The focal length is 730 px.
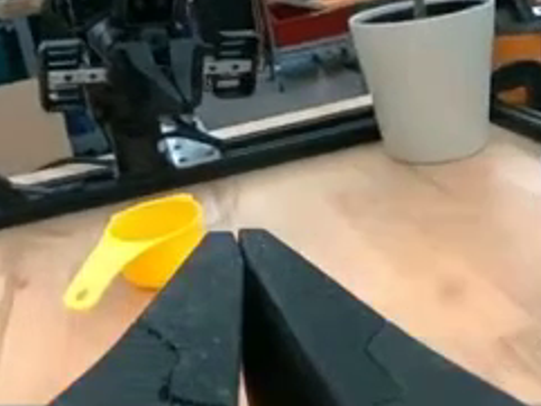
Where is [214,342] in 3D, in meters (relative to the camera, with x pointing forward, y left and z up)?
(0.072, 0.006, -0.013)

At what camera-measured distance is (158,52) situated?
1.850 feet

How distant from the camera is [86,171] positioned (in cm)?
79.3

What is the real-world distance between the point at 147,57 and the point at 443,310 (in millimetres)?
274

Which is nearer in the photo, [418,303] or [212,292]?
[212,292]

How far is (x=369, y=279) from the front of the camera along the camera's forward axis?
0.525m

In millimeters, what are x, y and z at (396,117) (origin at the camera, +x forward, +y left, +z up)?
(701, -114, 81)

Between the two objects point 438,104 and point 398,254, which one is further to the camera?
point 438,104

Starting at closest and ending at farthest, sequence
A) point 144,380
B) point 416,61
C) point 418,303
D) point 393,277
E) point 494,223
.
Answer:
point 144,380, point 418,303, point 393,277, point 494,223, point 416,61

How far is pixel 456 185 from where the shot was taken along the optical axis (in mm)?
652

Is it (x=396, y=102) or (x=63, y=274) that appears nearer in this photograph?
(x=63, y=274)

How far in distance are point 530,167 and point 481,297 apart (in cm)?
22.0

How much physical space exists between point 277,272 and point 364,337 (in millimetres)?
19

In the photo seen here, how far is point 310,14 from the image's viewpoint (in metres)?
3.534

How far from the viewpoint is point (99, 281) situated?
0.501 meters

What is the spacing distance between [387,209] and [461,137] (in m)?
0.122

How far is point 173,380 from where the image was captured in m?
0.063

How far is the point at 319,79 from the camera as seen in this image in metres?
3.948

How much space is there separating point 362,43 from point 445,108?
9.5 centimetres

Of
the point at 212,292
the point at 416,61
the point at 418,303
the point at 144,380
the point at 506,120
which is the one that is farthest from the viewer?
the point at 506,120

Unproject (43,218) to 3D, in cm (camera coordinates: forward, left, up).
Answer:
(73.4, 23.5, -1.7)

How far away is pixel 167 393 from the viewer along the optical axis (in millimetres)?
61

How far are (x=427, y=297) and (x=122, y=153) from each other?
36.8 cm
